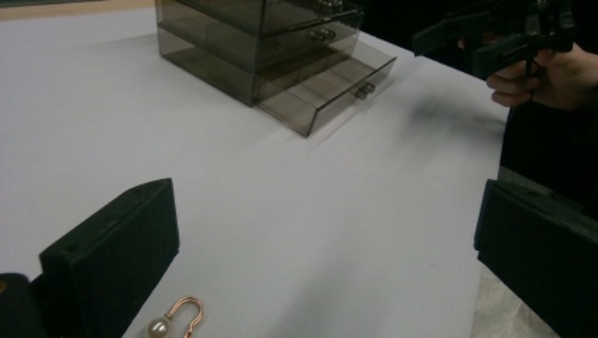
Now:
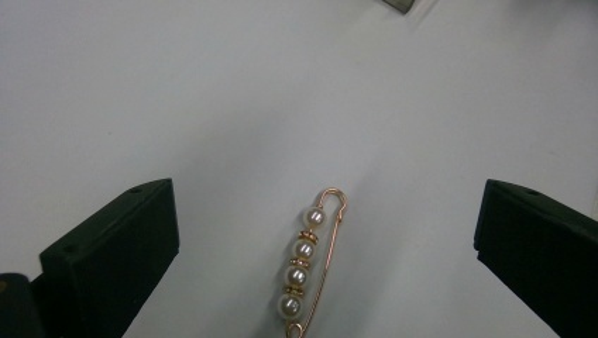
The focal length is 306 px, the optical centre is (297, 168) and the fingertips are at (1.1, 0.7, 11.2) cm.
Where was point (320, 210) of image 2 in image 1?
[167, 321]
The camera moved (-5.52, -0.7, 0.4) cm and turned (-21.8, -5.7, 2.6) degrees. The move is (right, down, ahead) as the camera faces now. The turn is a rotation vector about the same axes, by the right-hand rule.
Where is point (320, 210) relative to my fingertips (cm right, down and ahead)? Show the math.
In image 1: (167, 321)
Lens distortion: small
With the camera's turn undone = (167, 321) rotated by (21.8, 5.7, -2.6) degrees = (217, 195)
Shift in x = 217 − 320 = -103 px
Pixels from centre = 217 − 297 = -80 px
Depth = (focal length × move right − pixels from centre × move ahead) ÷ shift = (306 × (-5.52) − (-80) × 0.4) ÷ (-103) = (-1689.12 − (-32)) ÷ (-103) = -1657.12 ÷ (-103) = 16.1 cm
Right of the camera = (x − centre x) × depth ÷ focal length = (320 − 297) × 16.1 ÷ 306 = 1.2 cm
Down from the camera = (y − centre y) × depth ÷ focal length = (210 − 168) × 16.1 ÷ 306 = 2.2 cm
Offset = (right, down, depth) − fingertips = (1.2, 2.2, 16.1) − (1.1, 0.7, 11.2) = (0.1, 1.5, 4.9) cm
Between the fingers? no
